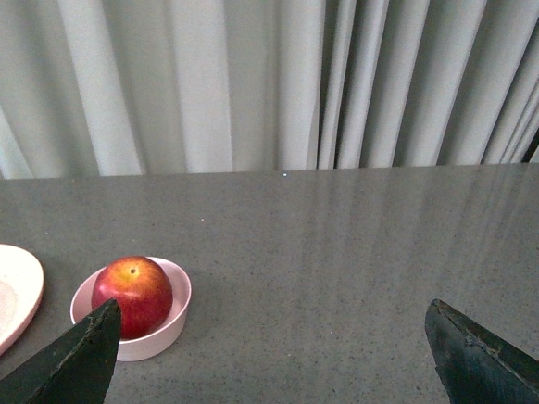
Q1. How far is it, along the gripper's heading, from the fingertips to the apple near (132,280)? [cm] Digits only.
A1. 20.6

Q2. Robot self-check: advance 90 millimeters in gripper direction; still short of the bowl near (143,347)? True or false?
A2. True.

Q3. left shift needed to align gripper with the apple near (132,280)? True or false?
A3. True.

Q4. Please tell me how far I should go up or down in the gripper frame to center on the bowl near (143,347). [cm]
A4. down by 20.9

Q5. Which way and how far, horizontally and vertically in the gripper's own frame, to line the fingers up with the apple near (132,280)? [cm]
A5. left by 11.5 and down by 15.3

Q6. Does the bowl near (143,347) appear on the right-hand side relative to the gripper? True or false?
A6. False.

